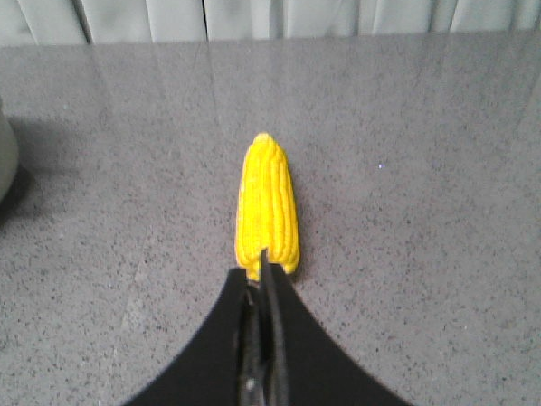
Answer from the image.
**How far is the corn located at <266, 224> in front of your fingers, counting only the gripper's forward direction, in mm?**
218 mm

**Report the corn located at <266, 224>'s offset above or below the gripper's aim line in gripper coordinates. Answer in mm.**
86 mm down

